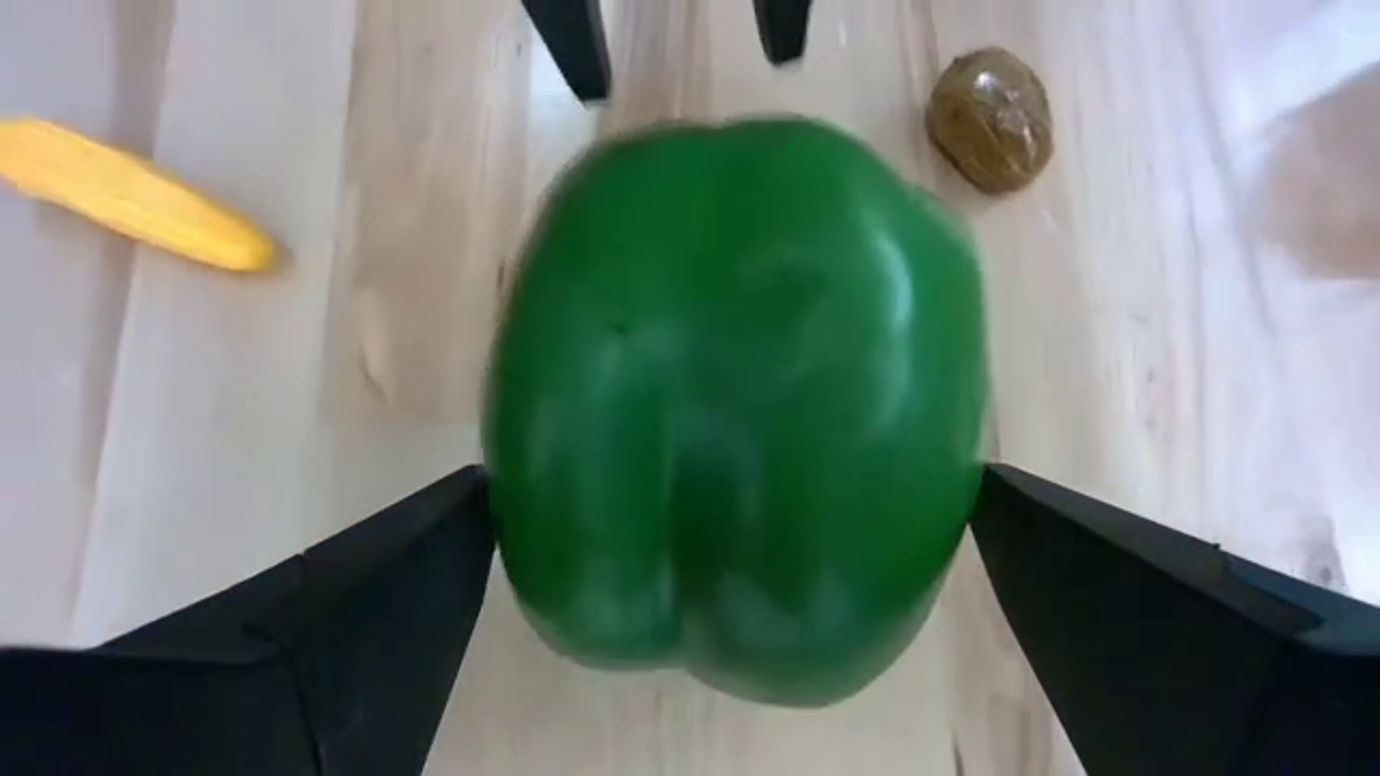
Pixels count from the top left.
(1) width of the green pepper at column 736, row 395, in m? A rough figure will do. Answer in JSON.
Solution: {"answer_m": 0.06}
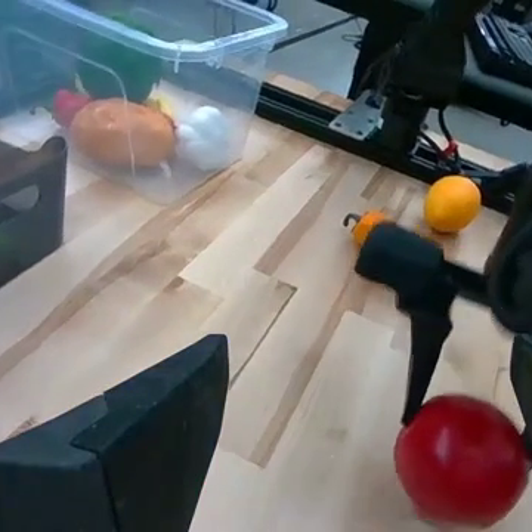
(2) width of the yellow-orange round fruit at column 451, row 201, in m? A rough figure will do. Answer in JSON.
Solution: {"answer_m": 0.06}
